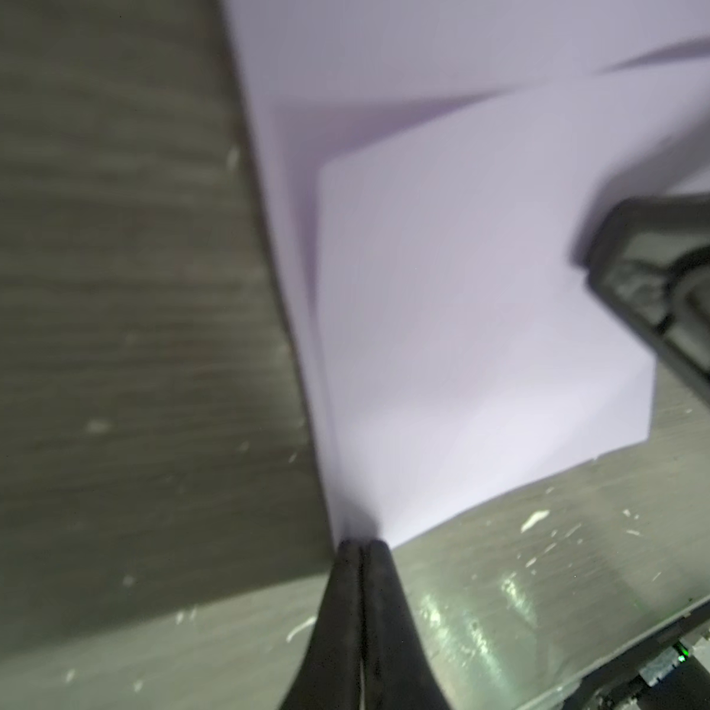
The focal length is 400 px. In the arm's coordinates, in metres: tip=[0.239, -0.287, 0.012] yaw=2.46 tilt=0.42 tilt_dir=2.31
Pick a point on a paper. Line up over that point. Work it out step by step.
Paper: at (457, 129)
Spot straight below the gripper: (349, 556)
Gap right in the image ≈ 0.014 m
Gap up in the image ≈ 0.087 m
Image right, in the arm's axes = (cos(yaw), sin(yaw)) = (cos(2.46), sin(2.46)) = (-0.777, 0.630)
Image up, in the arm's axes = (-sin(yaw), cos(yaw)) = (-0.630, -0.777)
Move = gap right · image right + gap up · image up = 0.014 · (-0.777, 0.630) + 0.087 · (-0.630, -0.777) = (-0.066, -0.059) m
Target = tip + move = (0.239, -0.287) + (-0.066, -0.059) = (0.173, -0.346) m
Distance to move = √((-0.066)² + (-0.059)²) = 0.089 m
Lined up before moving (within 0.02 m)? 0.089 ≥ 0.02, so no
